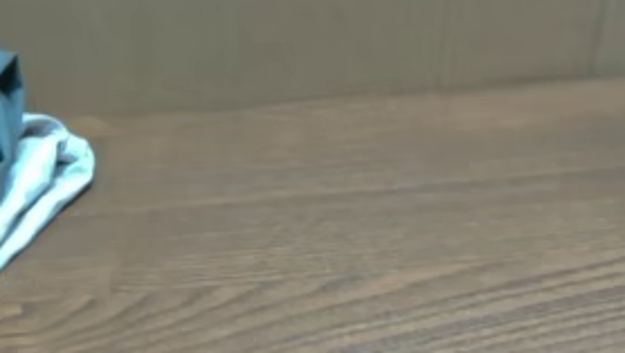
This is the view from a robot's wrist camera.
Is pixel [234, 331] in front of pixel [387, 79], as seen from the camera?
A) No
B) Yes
B

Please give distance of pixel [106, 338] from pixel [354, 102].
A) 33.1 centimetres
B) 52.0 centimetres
A

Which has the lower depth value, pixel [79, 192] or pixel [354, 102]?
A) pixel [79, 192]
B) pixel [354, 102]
A

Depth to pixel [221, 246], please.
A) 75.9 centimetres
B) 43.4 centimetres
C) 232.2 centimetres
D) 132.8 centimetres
B

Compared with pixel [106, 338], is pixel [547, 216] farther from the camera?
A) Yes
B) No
A

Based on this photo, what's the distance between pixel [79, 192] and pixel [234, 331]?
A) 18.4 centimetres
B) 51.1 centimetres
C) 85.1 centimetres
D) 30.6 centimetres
A

